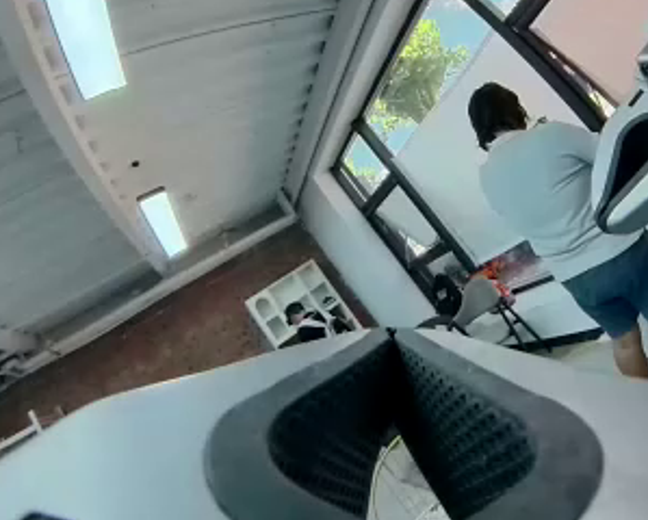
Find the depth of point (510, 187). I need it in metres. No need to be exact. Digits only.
0.97
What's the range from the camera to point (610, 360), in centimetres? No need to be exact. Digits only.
156
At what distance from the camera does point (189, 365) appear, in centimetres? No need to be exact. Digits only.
408
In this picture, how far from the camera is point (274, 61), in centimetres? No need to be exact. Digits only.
211
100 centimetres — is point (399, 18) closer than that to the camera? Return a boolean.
False
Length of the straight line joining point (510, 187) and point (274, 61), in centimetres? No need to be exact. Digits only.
195
